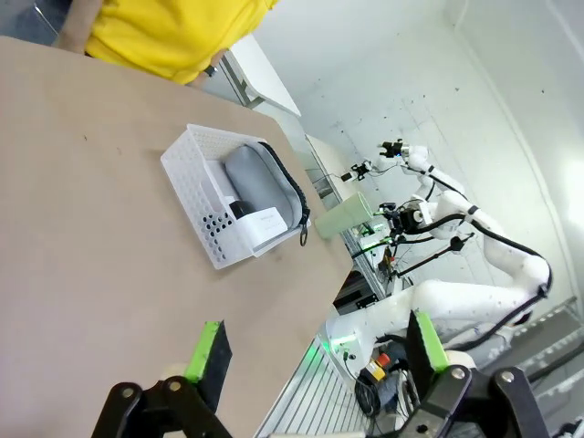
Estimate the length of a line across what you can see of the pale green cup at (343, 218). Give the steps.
Actual size: about 7.5 cm
Endpoints: (337, 206), (348, 228)
Size in pixels = sqrt((348 - 337)^2 + (228 - 206)^2) = 25 px
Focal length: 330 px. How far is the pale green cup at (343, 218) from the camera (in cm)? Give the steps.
Depth = focal length * actual size / size in pixels = 330 * 7.5 / 25 = 99.0 cm
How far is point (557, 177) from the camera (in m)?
2.41
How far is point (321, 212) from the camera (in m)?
1.10
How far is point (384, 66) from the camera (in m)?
3.18
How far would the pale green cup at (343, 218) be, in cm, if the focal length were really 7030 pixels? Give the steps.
Depth = focal length * actual size / size in pixels = 7030 * 7.5 / 25 = 2109.0 cm
